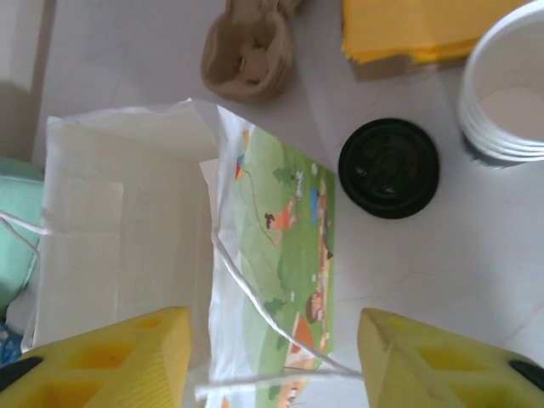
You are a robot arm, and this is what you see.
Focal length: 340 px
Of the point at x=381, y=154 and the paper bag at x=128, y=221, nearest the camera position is the paper bag at x=128, y=221.
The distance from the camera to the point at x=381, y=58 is 0.328 m.
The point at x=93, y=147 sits 0.230 m from the camera.
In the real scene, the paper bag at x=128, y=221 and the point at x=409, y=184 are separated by 0.250 m, point to point.
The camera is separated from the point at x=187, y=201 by 0.330 m.
